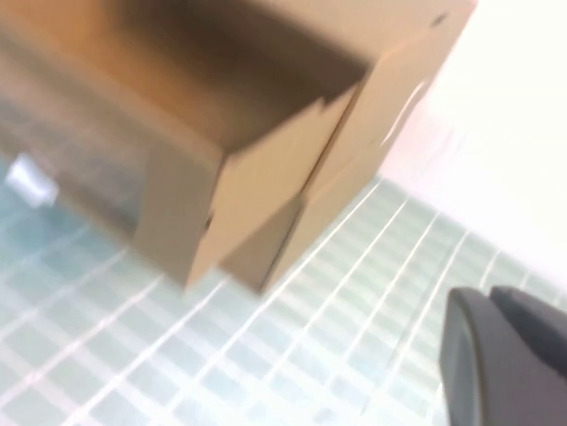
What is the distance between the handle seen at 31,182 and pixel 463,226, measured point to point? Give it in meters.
approximately 0.611 m
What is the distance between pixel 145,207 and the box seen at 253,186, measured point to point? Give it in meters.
approximately 0.068 m
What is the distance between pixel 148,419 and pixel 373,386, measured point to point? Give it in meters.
approximately 0.222 m
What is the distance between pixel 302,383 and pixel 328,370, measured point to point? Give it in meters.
approximately 0.035 m
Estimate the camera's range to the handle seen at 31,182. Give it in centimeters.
approximately 38.2 cm
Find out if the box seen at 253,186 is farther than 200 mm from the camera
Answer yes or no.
yes
